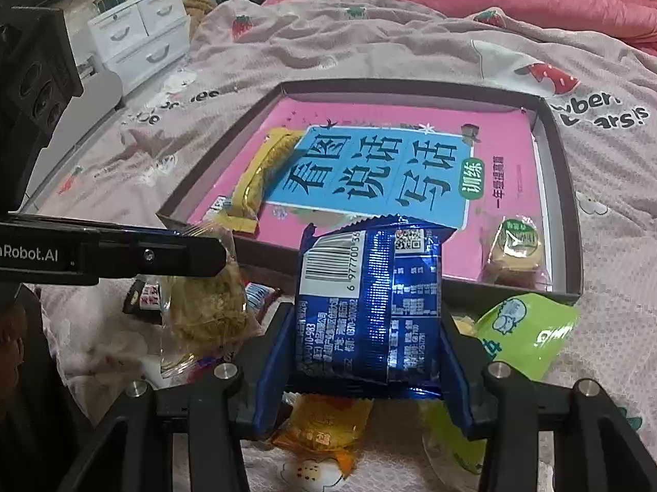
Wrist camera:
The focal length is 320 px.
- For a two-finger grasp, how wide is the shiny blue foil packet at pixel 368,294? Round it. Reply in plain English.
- Looks like 5 cm.
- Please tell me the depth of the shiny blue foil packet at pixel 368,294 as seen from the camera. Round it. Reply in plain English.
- I'd estimate 10 cm.
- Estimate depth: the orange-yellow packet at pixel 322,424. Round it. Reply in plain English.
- 13 cm, roughly.
